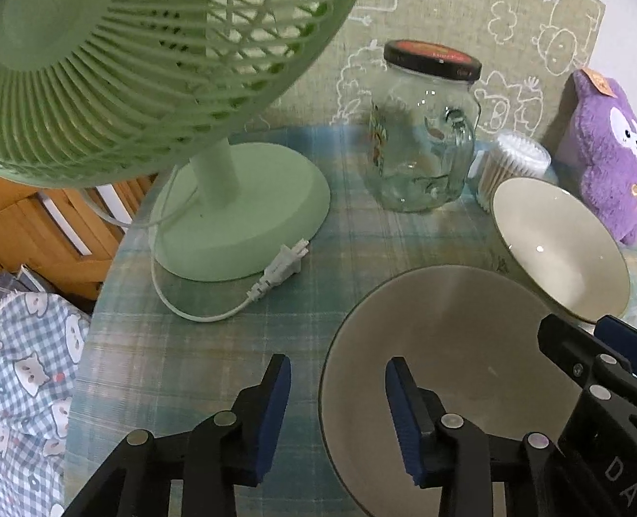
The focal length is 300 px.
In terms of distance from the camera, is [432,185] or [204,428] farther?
[432,185]

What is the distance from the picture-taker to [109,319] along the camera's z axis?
197 millimetres

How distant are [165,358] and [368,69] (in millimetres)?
325

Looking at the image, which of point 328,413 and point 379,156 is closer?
point 328,413

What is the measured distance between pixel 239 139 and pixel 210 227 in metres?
0.158

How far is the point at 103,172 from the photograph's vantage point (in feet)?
0.372

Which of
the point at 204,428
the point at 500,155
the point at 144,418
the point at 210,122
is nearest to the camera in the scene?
the point at 204,428

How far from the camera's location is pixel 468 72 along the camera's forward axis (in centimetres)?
15.0

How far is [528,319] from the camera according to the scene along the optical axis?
118 millimetres

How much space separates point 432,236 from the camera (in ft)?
0.771

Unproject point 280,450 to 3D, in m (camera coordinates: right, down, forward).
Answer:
(-0.023, 0.107, 0.143)

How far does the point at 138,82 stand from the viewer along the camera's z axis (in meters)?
0.072

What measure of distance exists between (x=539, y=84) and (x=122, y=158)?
1.357 ft

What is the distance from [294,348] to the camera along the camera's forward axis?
0.182m

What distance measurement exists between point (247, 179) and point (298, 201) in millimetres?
56

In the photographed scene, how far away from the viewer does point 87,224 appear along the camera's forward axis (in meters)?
0.395

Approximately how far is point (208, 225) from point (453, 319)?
186 mm

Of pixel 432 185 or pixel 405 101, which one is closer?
pixel 405 101

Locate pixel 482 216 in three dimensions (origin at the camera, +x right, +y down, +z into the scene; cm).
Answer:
(15.3, -4.2, 25.0)

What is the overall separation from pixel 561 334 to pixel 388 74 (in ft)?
0.626

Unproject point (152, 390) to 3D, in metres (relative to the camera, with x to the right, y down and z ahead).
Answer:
(-0.113, 0.085, 0.164)

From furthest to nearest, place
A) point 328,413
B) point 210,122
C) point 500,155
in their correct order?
point 500,155 → point 210,122 → point 328,413

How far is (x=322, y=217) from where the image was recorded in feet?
0.807
